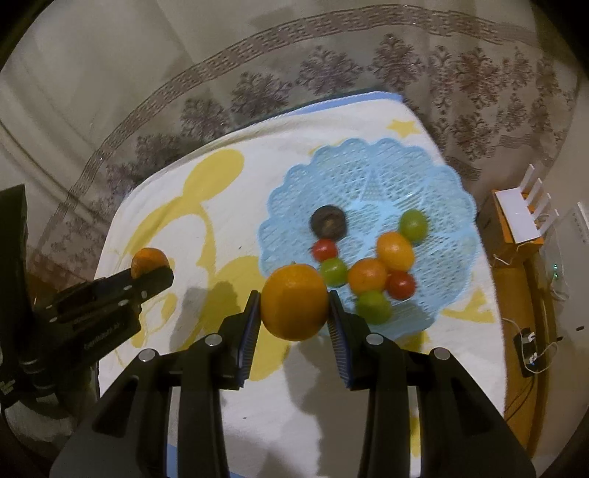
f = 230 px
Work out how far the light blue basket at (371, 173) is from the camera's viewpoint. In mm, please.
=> 253 millimetres.
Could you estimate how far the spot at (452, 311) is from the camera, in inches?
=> 6.9 inches.
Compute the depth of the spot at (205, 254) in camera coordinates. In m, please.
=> 0.332 metres.
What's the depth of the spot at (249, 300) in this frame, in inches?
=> 4.4 inches.
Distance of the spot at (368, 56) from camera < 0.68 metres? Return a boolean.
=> True
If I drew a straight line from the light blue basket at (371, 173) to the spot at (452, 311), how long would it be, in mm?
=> 182 millimetres.
